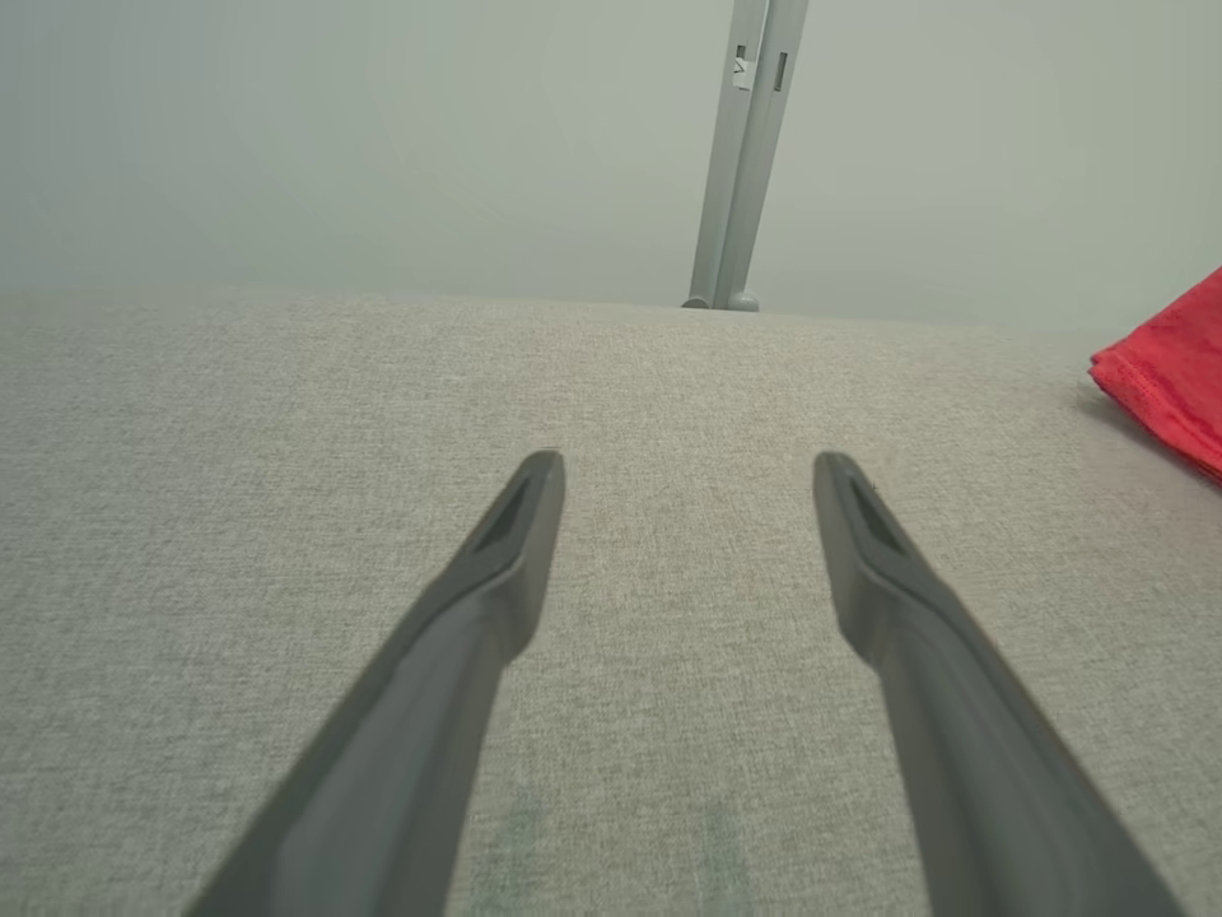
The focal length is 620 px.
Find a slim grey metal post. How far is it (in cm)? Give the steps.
Position in the image: (740, 161)
Edges: (712, 147), (773, 157)
Span in the image = √((773 − 712)² + (157 − 147)²) = 62 px
Actual span ≈ 6.9 cm
Depth = focal length × actual span ÷ span in the image = 620 × 6.9 ÷ 62 = 69.0 cm
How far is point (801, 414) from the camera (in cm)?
30.0
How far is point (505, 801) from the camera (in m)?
0.149
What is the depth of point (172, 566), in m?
0.185
